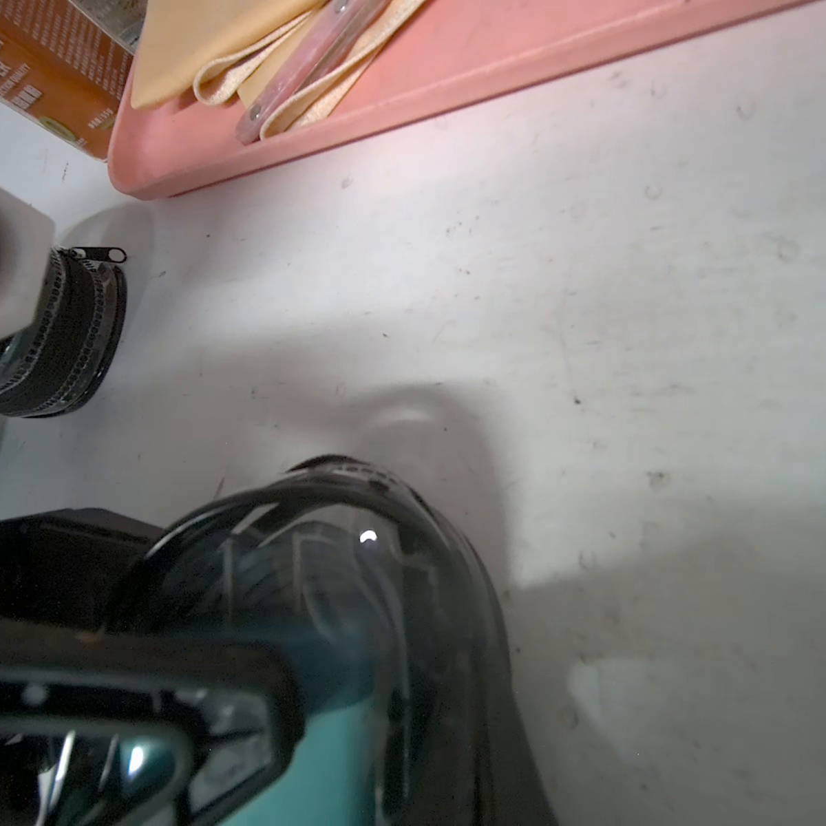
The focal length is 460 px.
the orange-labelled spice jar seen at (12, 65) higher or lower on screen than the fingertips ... higher
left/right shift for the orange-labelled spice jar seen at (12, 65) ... 19.9 centimeters to the left
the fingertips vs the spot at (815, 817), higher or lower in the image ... higher
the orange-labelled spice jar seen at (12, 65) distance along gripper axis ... 17.2 centimeters
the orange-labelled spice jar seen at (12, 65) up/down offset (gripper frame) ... 12.2 centimeters up
